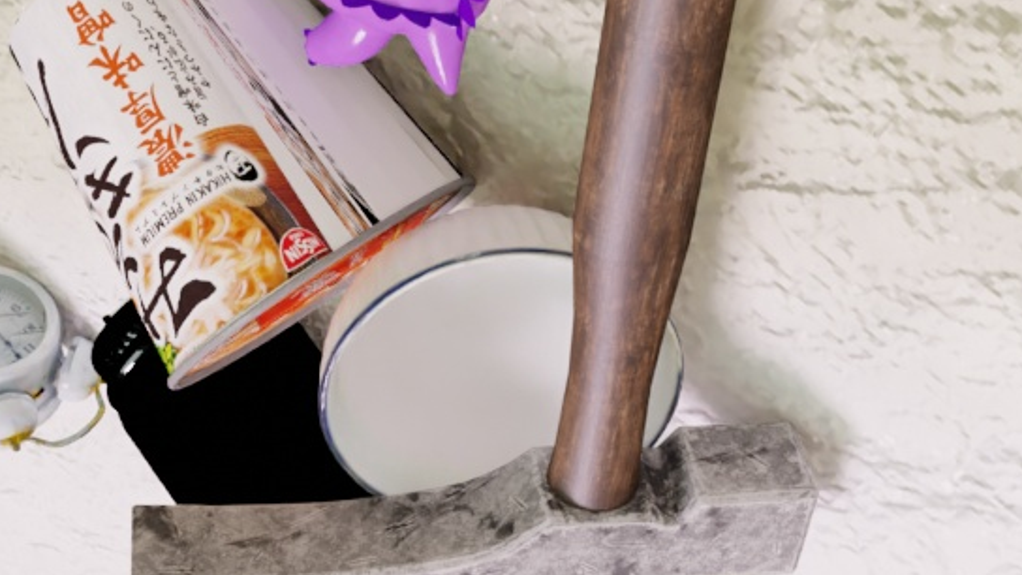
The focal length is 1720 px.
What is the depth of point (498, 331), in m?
0.542
